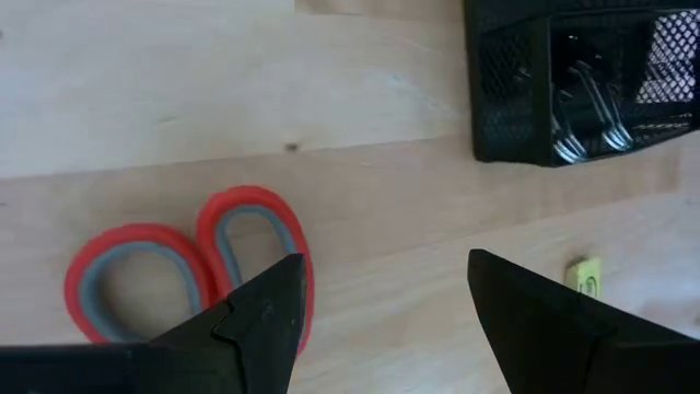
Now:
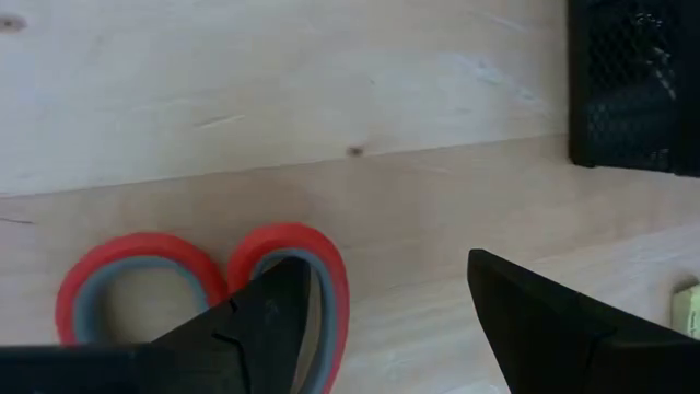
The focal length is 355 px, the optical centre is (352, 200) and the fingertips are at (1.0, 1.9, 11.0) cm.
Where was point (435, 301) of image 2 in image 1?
[366, 276]
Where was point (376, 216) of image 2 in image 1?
[313, 201]
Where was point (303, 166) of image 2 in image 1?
[248, 159]
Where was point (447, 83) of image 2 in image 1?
[368, 93]
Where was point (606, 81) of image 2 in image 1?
[493, 93]
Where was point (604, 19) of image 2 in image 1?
[489, 45]
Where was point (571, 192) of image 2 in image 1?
[475, 183]
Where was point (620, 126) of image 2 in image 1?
[511, 129]
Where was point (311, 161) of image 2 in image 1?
[254, 155]
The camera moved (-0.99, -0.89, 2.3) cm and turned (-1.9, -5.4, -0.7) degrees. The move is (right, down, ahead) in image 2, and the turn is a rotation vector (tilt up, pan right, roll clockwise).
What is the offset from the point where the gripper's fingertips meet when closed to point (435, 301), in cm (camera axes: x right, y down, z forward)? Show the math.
Same point in image 1: (366, 276)
Lens distortion: small
With the camera's turn undone = (366, 276) rotated by (1.9, 5.4, 0.7) degrees = (399, 265)
Disparity in x = 399 - 435 = -36 px
Pixels from centre = 399 - 352 = 47 px
Depth = (focal length * move right - pixels from centre * move ahead) / disparity = (355 * (-0.99) - 47 * 2.3) / (-36) = (-351.45 - 108.1) / (-36) = -459.55 / (-36) = 12.8 cm
Right of the camera = (x - centre x) * depth / focal length = (435 - 352) * 12.8 / 355 = 3.0 cm
Down from the camera = (y - centre y) * depth / focal length = (301 - 200) * 12.8 / 355 = 3.6 cm
From the fingertips = (right, down, depth) - fingertips = (3.0, 3.6, 12.8) - (1.0, 1.9, 11.0) = (2.0, 1.7, 1.8) cm
Would the fingertips close on that exact spot? no
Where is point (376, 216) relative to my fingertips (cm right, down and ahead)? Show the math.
Same point in image 1: (313, 201)
Lens distortion: small
With the camera's turn undone = (313, 201) rotated by (1.9, 5.4, 0.7) degrees = (347, 189)
Disparity in x = 347 - 376 = -29 px
Pixels from centre = 347 - 352 = -5 px
Depth = (focal length * move right - pixels from centre * move ahead) / disparity = (355 * (-0.99) - (-5) * 2.3) / (-29) = (-351.45 - (-11.5)) / (-29) = -339.95 / (-29) = 11.7 cm
Right of the camera = (x - centre x) * depth / focal length = (376 - 352) * 11.7 / 355 = 0.8 cm
Down from the camera = (y - centre y) * depth / focal length = (216 - 200) * 11.7 / 355 = 0.5 cm
From the fingertips = (right, down, depth) - fingertips = (0.8, 0.5, 11.7) - (1.0, 1.9, 11.0) = (-0.2, -1.4, 0.7) cm
Would the fingertips close on that exact spot? maybe
